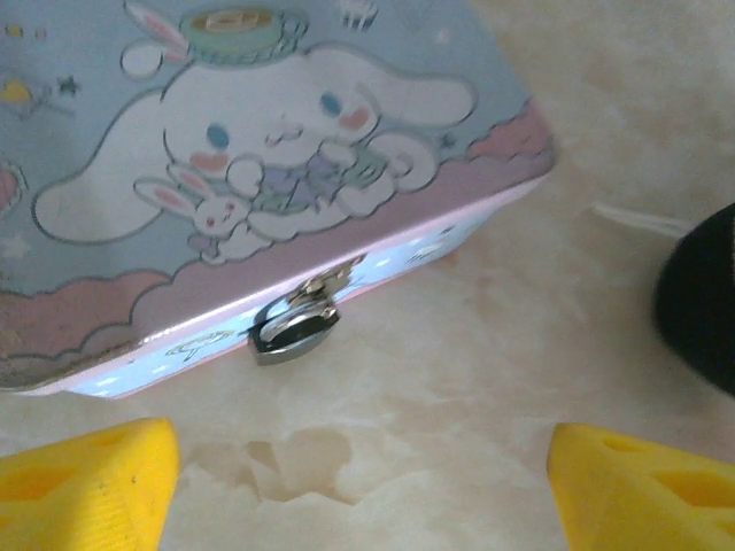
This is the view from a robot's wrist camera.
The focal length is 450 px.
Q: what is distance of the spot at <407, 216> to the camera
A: 12.8 cm
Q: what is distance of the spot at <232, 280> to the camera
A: 11.2 cm
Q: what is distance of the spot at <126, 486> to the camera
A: 7.6 cm
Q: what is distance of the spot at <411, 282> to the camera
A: 20.4 cm
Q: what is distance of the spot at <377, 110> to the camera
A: 13.7 cm
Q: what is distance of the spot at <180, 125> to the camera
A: 12.2 cm
